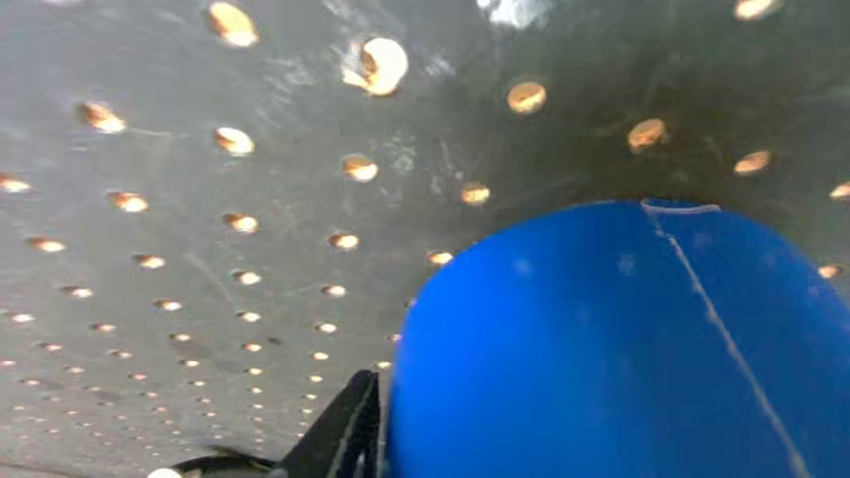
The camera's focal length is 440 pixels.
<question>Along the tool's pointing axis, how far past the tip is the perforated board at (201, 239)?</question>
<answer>around 0.009 m</answer>
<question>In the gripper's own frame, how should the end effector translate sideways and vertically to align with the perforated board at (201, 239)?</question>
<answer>left: 0.048 m and up: 0.030 m</answer>
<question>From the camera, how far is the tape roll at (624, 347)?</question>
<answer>around 0.055 m</answer>
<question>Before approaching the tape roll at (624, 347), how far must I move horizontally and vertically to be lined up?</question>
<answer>right: 0.026 m and up: 0.036 m</answer>
